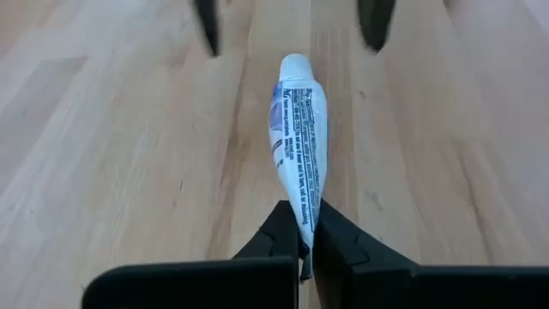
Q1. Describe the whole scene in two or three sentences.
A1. A white tube with a white cap and dark blue printing is seen over a light brown wooden surface with visible grain. Black gripper parts are at the bottom of the view, around the lower end of the tube. Two dark, blurry tips poke in from the top edge.

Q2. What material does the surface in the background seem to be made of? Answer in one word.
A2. Wood

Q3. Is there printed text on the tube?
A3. Yes, there is.

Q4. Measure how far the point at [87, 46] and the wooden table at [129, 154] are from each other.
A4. 14 cm

